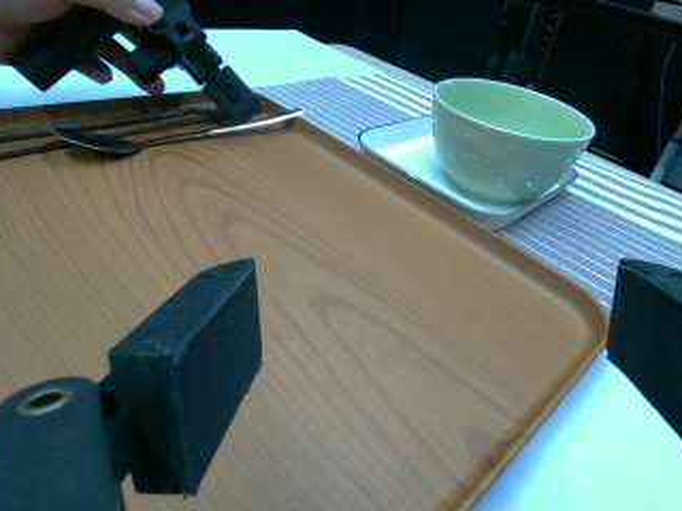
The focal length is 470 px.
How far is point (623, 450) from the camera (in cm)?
19.6
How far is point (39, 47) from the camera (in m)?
0.294
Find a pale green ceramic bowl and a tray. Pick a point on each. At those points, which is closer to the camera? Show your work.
Pale green ceramic bowl: at (514, 135), depth ≈ 29.6 cm
Tray: at (431, 335), depth ≈ 22.7 cm
Comparison: 22.7 < 29.6
Closer: tray
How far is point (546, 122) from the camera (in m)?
0.378
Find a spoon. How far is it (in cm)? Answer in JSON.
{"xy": [109, 143], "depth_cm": 30.9}
